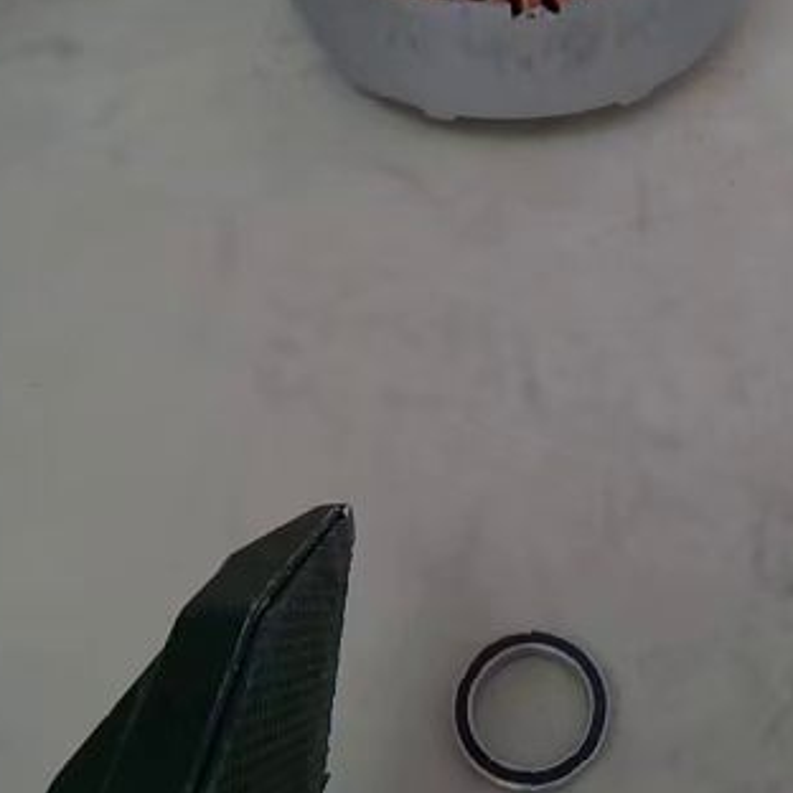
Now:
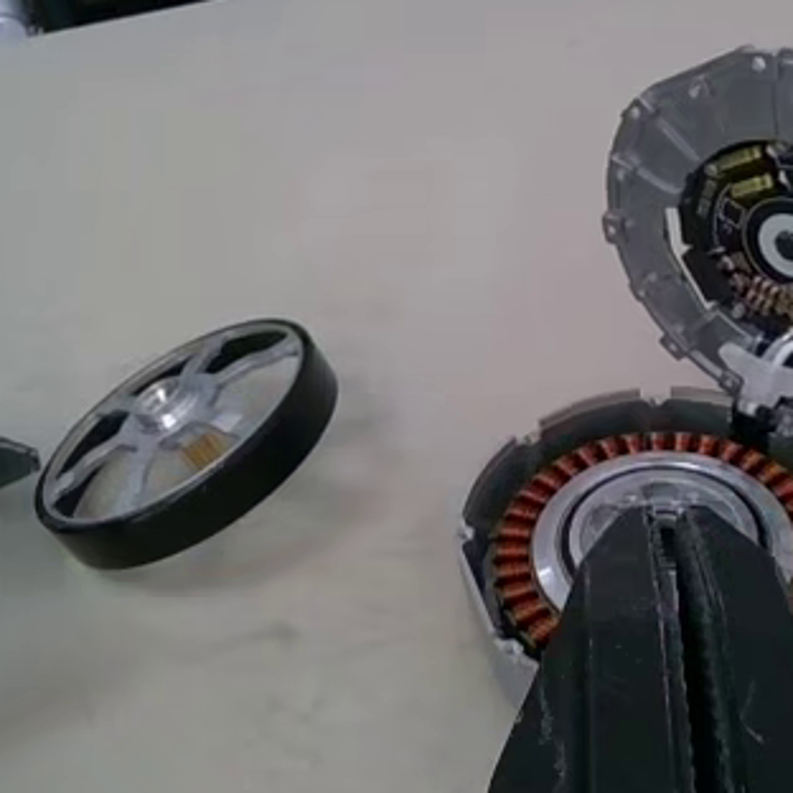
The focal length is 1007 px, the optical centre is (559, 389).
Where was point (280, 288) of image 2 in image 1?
out of view
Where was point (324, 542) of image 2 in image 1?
out of view
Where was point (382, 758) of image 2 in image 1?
[201, 148]
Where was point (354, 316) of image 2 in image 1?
out of view
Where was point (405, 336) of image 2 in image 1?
out of view
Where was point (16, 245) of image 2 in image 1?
out of view
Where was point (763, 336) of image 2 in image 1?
out of view
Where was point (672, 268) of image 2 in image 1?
out of view
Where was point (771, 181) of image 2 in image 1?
out of view
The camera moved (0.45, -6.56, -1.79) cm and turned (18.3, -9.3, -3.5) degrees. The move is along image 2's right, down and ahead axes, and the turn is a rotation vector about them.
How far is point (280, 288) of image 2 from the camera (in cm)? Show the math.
In image 1: out of view, so can't triangulate
Depth: about 36.9 cm
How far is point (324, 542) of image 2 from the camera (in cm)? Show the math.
In image 1: out of view, so can't triangulate
Depth: about 26.6 cm
